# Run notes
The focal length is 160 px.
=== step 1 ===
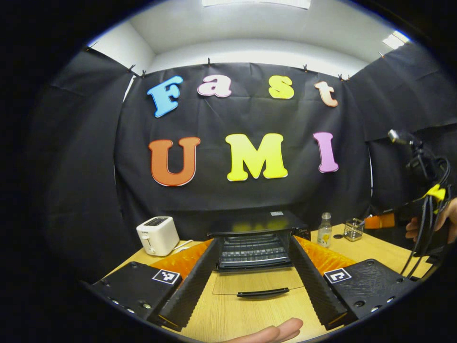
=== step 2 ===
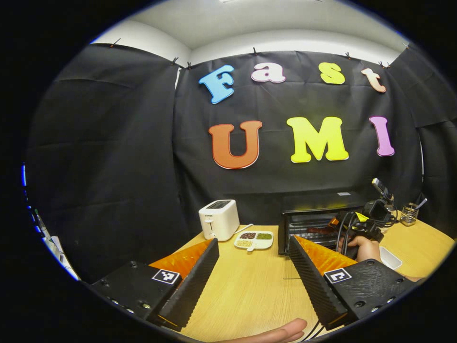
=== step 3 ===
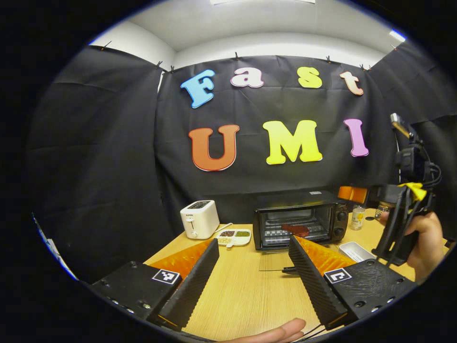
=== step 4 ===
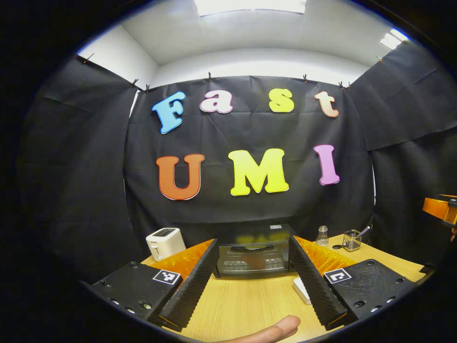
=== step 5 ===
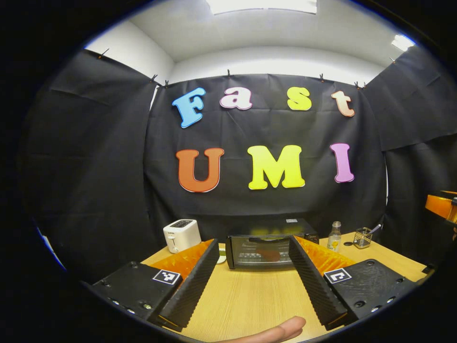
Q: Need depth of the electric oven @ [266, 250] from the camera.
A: 18.3 in
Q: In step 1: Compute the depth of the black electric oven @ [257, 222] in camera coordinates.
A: 19.6 in
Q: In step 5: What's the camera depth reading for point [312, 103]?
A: 33.8 in
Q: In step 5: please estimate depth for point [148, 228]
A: 34.0 in
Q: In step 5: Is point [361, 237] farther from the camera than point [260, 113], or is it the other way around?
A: point [260, 113]
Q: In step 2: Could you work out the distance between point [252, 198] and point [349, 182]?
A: 21.7 in
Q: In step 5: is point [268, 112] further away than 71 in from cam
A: nope
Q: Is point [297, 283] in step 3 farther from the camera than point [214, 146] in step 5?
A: nope
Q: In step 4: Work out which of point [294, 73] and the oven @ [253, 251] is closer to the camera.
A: the oven @ [253, 251]
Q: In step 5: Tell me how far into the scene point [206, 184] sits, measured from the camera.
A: 35.5 in
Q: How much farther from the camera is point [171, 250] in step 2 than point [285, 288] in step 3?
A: 21.5 in
